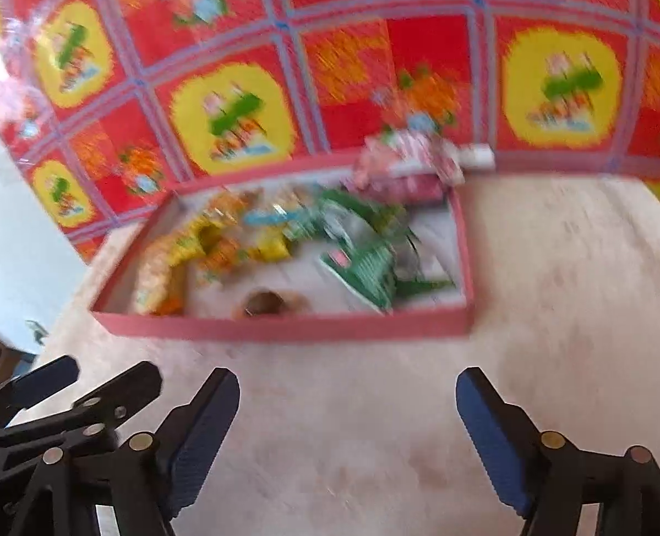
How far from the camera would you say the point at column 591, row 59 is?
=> 17.0 cm
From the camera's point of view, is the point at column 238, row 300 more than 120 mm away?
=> yes
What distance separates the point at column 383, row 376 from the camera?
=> 17.5 cm
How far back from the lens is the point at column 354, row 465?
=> 14.6 cm
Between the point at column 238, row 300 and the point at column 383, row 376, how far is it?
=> 12.0 cm
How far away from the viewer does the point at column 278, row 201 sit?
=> 27.5 cm
